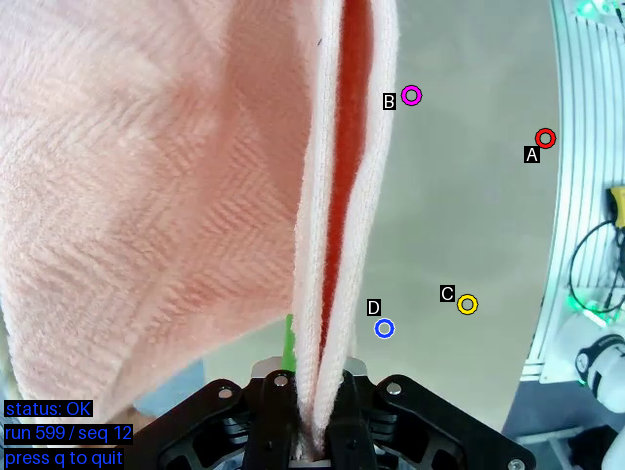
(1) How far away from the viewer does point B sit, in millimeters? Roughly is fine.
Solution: 471 mm
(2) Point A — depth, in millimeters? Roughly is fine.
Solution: 448 mm
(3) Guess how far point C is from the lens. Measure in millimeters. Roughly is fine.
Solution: 527 mm
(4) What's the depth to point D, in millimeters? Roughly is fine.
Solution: 558 mm
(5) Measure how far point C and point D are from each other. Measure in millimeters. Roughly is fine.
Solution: 143 mm
